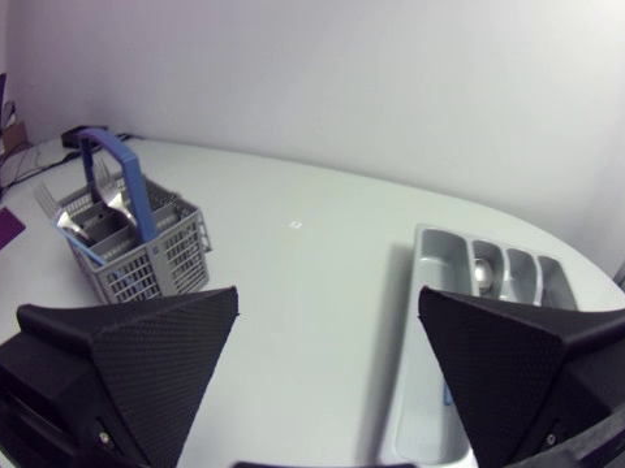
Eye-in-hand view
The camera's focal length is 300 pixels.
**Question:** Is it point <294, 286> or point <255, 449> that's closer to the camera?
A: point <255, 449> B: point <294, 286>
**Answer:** A

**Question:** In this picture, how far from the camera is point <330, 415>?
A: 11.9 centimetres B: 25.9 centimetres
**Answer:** B

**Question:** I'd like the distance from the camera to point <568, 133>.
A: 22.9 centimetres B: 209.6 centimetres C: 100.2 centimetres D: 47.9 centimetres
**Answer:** D

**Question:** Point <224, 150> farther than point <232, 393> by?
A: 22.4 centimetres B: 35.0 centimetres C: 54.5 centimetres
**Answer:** C

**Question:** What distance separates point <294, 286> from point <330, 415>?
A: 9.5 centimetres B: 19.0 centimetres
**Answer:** B

